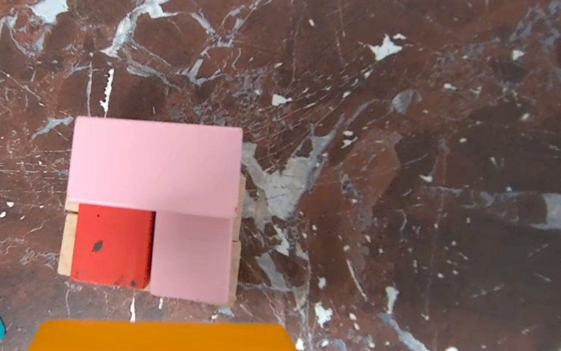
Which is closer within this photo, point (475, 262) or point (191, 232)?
point (191, 232)

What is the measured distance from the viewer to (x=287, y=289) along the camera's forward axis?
0.181 meters

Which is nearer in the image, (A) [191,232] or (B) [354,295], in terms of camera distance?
(A) [191,232]

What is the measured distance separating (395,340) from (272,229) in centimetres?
6.3

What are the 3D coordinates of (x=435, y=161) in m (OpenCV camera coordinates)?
(0.061, -0.006, 0.194)

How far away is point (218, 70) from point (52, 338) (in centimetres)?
13.1

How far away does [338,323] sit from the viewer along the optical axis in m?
0.184

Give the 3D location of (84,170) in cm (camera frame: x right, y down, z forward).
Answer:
(-6.8, -0.1, 12.7)

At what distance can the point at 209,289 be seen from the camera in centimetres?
14.7

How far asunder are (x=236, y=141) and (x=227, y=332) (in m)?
0.061

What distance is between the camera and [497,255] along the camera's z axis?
196 millimetres

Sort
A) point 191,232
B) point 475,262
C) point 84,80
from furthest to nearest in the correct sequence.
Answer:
1. point 475,262
2. point 84,80
3. point 191,232

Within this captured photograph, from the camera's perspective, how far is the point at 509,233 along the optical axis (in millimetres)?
197

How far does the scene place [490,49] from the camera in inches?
7.90

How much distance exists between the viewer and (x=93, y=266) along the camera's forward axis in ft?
0.458

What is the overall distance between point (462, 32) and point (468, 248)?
8.6 cm

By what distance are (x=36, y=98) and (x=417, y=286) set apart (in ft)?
0.611

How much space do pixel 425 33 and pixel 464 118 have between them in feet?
0.125

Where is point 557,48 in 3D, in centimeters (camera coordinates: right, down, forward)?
(10.9, -5.1, 20.5)

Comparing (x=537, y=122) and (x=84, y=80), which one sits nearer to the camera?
(x=84, y=80)

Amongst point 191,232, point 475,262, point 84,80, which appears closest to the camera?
point 191,232

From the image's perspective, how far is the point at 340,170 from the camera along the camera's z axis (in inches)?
7.38

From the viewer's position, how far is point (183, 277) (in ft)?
0.477
